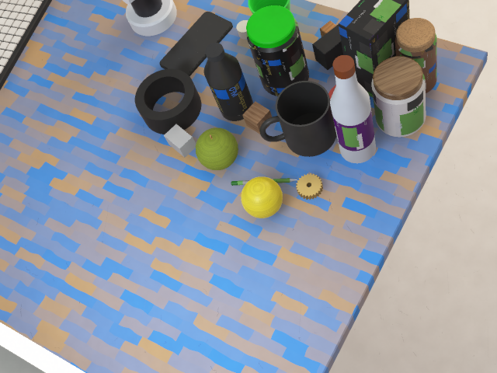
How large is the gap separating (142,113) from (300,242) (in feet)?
1.223

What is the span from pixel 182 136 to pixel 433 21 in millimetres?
1341

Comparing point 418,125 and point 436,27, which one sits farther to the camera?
point 436,27

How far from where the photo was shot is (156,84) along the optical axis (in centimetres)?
136.7

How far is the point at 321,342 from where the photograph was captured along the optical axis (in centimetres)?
111.4

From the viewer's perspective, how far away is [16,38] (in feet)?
5.019

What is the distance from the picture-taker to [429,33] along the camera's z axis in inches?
46.18

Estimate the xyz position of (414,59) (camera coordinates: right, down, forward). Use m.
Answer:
(0.263, -0.201, 1.190)

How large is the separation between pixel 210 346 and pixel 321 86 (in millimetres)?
447

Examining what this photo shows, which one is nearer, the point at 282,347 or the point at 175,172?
the point at 282,347

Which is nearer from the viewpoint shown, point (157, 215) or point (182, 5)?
point (157, 215)

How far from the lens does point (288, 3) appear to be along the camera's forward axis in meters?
1.339

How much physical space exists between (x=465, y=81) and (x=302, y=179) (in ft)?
1.071

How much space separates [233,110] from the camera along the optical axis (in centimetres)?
130.8

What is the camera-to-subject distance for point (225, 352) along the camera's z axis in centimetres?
113.8

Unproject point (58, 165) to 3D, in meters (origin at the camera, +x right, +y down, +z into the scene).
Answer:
(-0.347, -0.039, 1.375)

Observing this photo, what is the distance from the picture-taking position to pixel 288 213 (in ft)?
4.026

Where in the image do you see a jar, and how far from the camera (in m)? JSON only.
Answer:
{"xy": [276, 48], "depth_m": 1.222}
